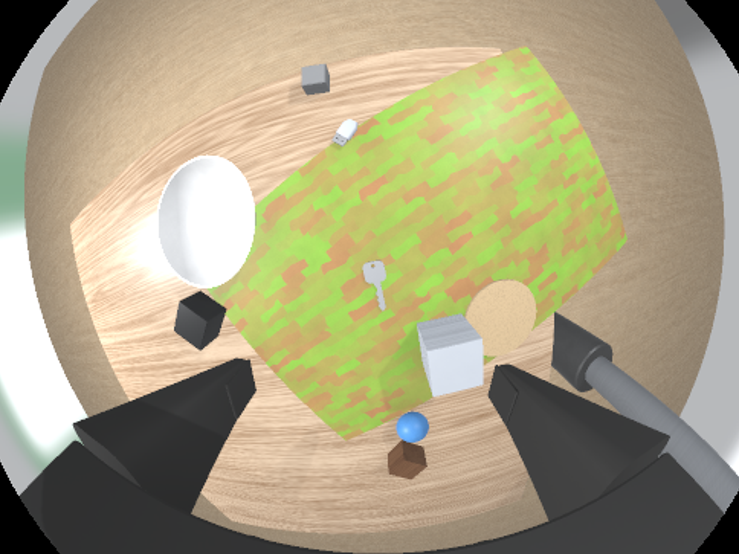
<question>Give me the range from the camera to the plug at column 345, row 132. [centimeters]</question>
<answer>23.6cm from the camera.</answer>
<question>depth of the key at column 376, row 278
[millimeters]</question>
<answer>It's roughly 274mm from the lens.</answer>
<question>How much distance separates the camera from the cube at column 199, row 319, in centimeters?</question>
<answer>Approximately 24.5cm.</answer>
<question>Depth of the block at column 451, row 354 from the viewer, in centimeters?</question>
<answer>22.1cm, roughly.</answer>
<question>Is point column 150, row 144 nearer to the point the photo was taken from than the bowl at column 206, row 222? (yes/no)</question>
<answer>no</answer>
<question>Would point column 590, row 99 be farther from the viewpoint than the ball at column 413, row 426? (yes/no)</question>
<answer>yes</answer>
